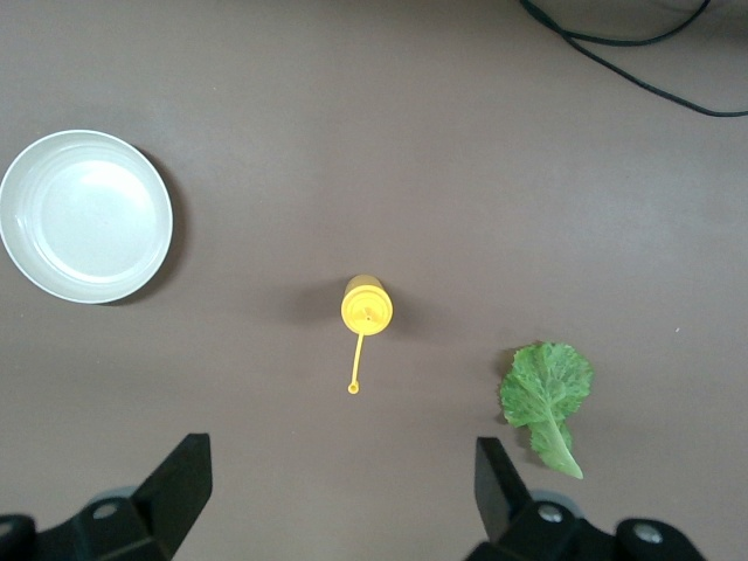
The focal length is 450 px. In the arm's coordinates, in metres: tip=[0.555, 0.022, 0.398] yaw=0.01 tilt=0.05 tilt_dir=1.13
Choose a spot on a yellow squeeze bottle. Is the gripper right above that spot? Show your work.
Yellow squeeze bottle: pixel (367, 304)
Spot straight below the gripper: (357, 328)
Gap right in the picture: about 0.010 m
Gap up in the picture: about 0.022 m
Picture right, in the arm's axes = (cos(yaw), sin(yaw)) = (cos(0.01), sin(0.01)) = (1.000, 0.010)
Picture up, in the arm's axes = (-sin(yaw), cos(yaw)) = (-0.010, 1.000)
Move = gap right * picture right + gap up * picture up = 0.010 * (1.000, 0.010) + 0.022 * (-0.010, 1.000) = (0.010, 0.022) m
New position = tip + move = (0.555, 0.022) + (0.010, 0.022) = (0.565, 0.044) m
Distance to move = sqrt(0.010^2 + 0.022^2) = 0.024 m
Lined up (within 0.02 m)? 0.024 >= 0.02, so no
